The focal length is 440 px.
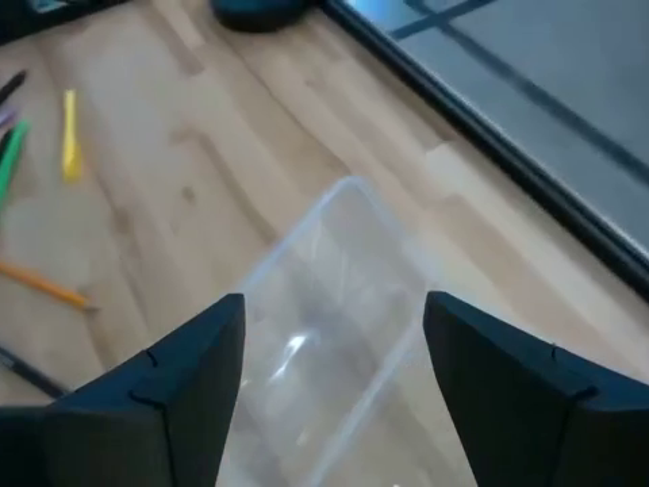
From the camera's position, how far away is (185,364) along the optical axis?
0.067 m

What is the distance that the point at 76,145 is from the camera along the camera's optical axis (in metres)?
0.465

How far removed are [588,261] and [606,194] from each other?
1.471 metres

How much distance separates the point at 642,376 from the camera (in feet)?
1.144

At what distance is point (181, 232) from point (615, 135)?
192.5 cm

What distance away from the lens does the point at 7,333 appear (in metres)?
0.355

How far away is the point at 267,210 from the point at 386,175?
126 millimetres

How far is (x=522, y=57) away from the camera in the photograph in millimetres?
2036

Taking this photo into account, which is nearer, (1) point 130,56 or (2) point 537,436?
(2) point 537,436

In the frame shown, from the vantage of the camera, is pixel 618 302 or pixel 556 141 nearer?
pixel 618 302

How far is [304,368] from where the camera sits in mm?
347

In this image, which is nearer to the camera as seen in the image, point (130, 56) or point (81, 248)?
point (81, 248)

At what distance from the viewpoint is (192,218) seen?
16.50 inches

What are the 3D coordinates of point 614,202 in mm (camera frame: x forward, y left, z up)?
(1609, -1033, 148)

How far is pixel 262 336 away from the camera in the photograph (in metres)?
0.360

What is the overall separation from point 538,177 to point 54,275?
46.3cm

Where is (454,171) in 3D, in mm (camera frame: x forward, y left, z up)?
(453, -132, 74)

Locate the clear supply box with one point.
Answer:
(338, 232)
